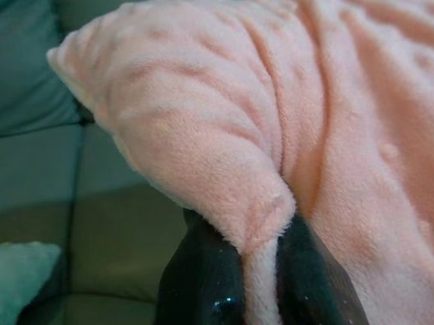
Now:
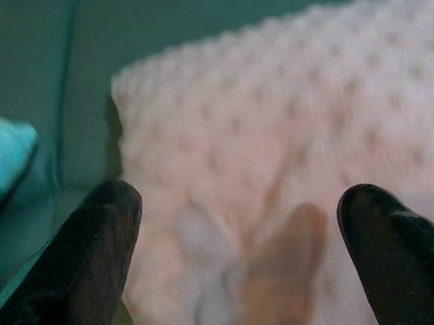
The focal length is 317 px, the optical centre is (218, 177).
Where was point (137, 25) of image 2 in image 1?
[126, 175]
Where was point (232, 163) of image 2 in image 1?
hidden
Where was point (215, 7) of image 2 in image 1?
hidden
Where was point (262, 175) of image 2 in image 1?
hidden
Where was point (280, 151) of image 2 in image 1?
hidden
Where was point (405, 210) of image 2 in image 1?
on the gripper
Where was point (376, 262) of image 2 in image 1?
on the gripper
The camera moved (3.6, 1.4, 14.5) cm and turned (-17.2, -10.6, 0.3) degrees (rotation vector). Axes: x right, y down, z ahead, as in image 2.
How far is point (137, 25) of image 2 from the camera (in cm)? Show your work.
In image 1: (126, 175)
Lens distortion: small
Without the rotation = (126, 175) rotated by (17.2, 10.6, -0.3) degrees = (184, 79)
Disparity in y = 79 - 25 = 54 px
Pixels from centre = 79 - 177 = -98 px
Depth = (focal length × move down - pixels from centre × move ahead) / disparity = (317 × 1.4 - (-98) × 14.5) / 54 = (443.8 - (-1421)) / 54 = 1864.8 / 54 = 34.5 cm
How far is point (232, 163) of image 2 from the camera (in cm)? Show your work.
In image 1: hidden, so can't triangulate
Depth by eye ≈ 15.4 cm
